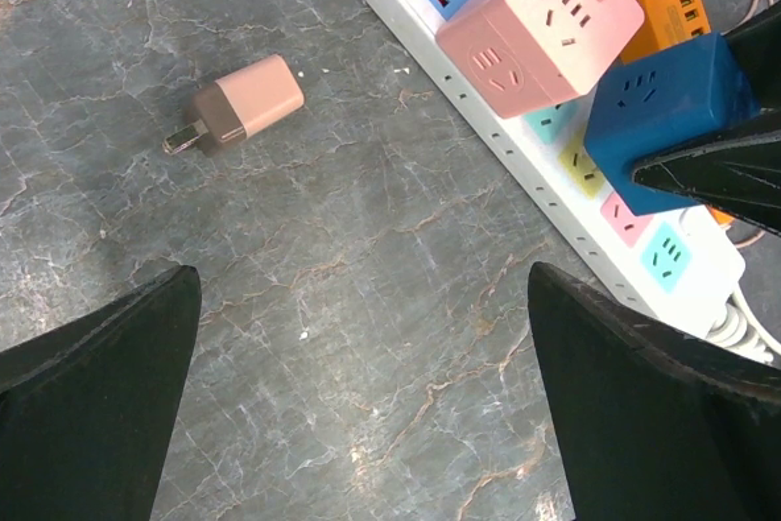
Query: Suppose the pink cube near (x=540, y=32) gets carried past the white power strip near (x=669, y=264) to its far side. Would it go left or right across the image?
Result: right
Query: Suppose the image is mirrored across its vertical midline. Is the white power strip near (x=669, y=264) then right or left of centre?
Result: left
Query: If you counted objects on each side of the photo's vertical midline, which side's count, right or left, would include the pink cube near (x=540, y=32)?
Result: right
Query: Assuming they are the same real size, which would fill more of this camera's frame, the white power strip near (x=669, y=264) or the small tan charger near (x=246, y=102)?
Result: the small tan charger
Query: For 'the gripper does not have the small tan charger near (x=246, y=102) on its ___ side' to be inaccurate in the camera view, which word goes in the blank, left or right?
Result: left
